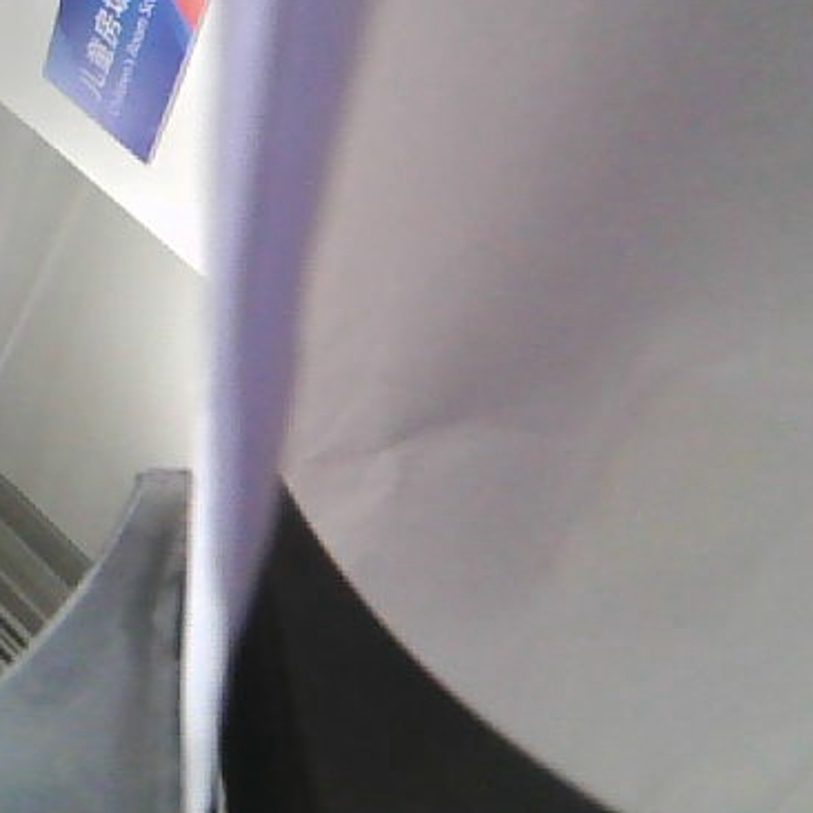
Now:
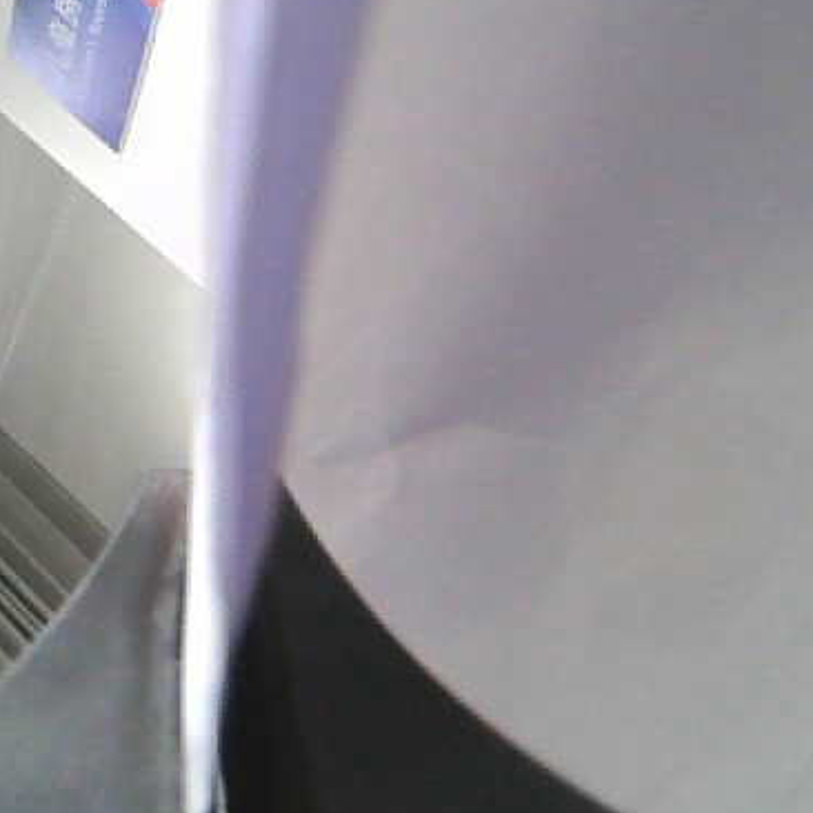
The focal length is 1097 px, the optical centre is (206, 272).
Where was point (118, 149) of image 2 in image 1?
[147, 161]
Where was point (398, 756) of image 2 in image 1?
on the gripper
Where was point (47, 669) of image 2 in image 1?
on the gripper
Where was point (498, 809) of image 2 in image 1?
on the gripper
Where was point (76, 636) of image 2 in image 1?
on the gripper
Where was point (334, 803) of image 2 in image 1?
on the gripper
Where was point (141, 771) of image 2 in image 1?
on the gripper
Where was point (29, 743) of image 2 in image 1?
on the gripper
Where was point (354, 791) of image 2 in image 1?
on the gripper
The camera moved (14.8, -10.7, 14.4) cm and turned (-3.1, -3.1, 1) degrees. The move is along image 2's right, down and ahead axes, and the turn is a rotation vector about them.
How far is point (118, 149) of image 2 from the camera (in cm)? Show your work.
Same point in image 1: (147, 161)
Lens distortion: small
Corrected for the turn = (147, 161) rotated by (3.1, 3.1, -1) degrees = (204, 101)
Shift in x = 204 - 118 = 86 px
Pixels from centre = 204 - 206 = -2 px
Depth = (focal length * move right - pixels from centre * move ahead) / shift = (1097 * 14.8 - (-2) * 14.4) / 86 = (16235.6 - (-28.8)) / 86 = 16264.4 / 86 = 189.1 cm
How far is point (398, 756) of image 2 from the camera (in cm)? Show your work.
Same point in image 1: it moves with the camera, so can't triangulate
Depth ~ 6.8 cm
